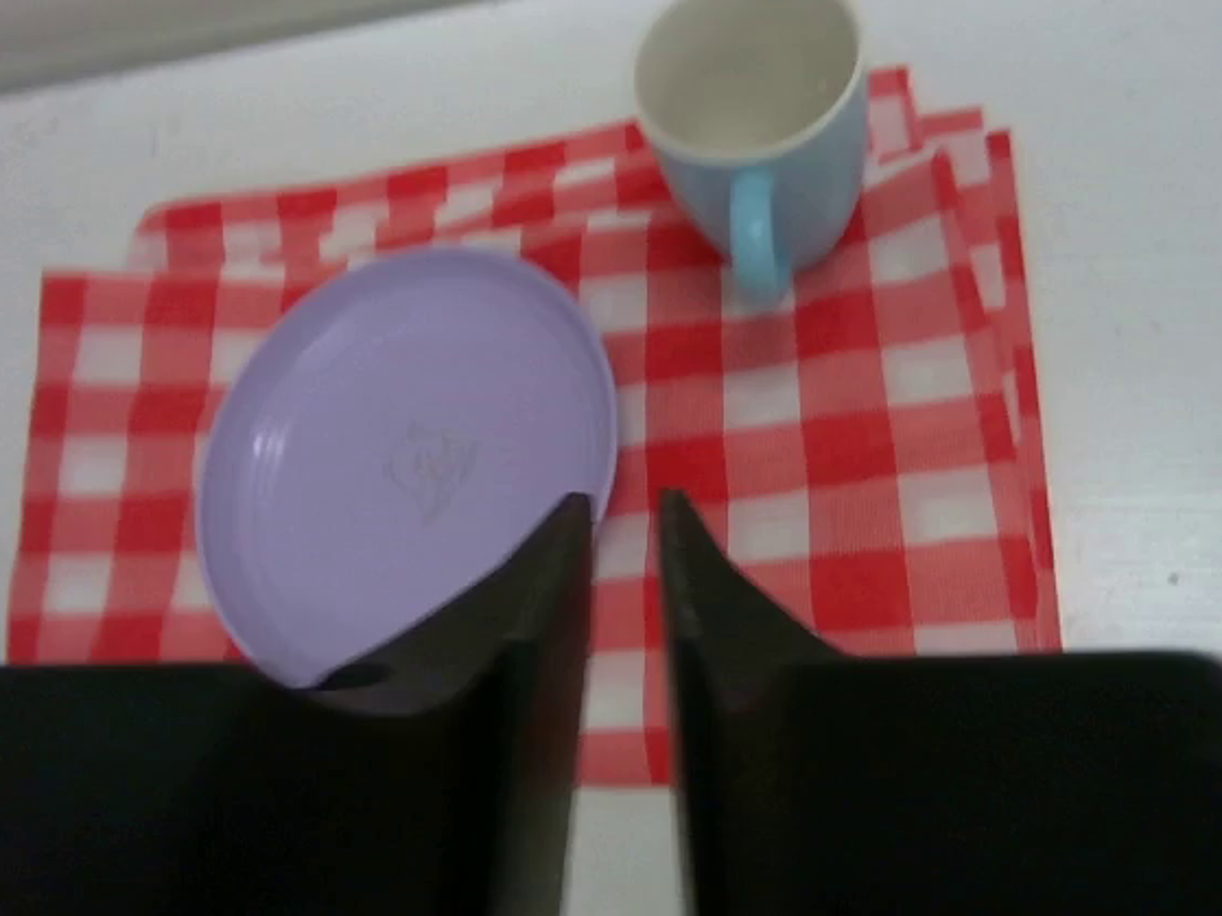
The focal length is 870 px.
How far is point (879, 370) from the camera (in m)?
0.334
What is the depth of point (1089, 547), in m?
0.308
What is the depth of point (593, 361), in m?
0.359
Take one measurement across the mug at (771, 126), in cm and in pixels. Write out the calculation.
Actual span: about 7.2 cm
Edge pixels: (665, 177), (864, 82)
Span in the image = sqrt((864 - 665)^2 + (177 - 82)^2) = 221 px
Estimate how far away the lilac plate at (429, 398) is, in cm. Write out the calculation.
Actual span: about 19.6 cm
Edge pixels: (201, 552), (590, 326)
Span in the image = sqrt((590 - 201)^2 + (552 - 326)^2) = 450 px
Distance from the camera = focal length * actual span / span in the image = 870 * 19.6 / 450 = 37.9 cm
